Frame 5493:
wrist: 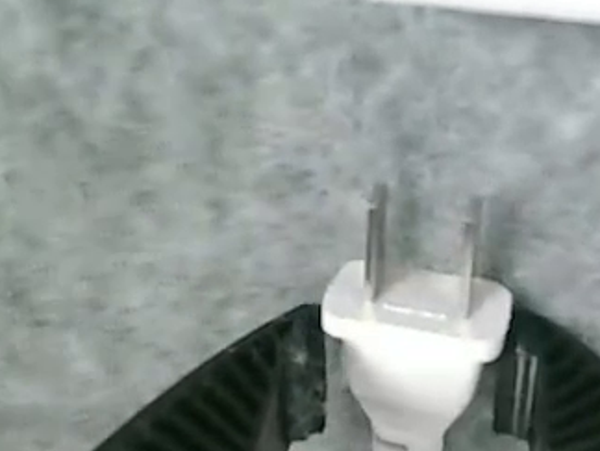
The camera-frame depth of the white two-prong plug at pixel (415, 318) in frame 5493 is 10.9cm.
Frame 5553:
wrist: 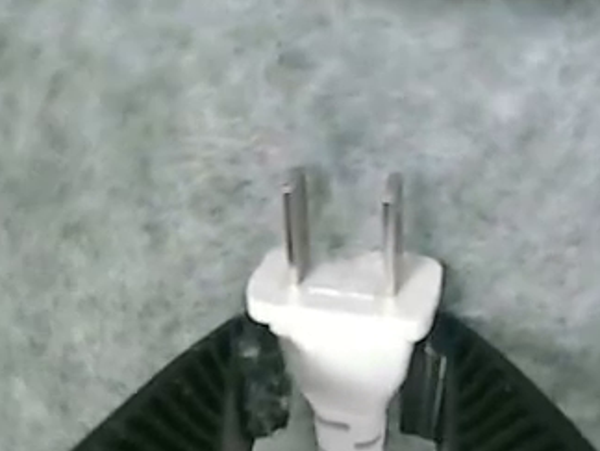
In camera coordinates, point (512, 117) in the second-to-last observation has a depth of 10.1cm.
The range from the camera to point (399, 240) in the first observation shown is 11.5cm.
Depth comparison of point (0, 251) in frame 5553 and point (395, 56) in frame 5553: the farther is point (0, 251) in frame 5553.
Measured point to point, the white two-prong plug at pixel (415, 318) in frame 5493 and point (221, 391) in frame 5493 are 2.6cm apart.
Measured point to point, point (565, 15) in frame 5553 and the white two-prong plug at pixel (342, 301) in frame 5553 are 4.4cm apart.
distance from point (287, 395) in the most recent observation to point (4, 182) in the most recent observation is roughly 4.6cm
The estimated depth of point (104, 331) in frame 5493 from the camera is 13.5cm.
